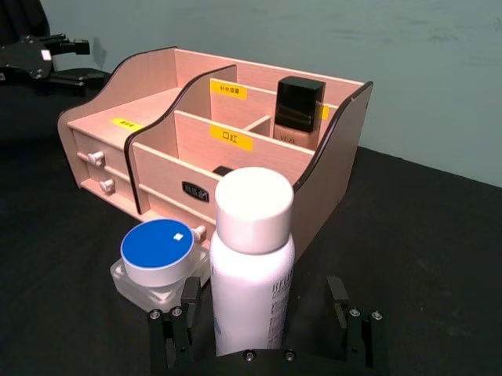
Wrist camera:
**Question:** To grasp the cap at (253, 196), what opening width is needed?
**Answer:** 3 centimetres.

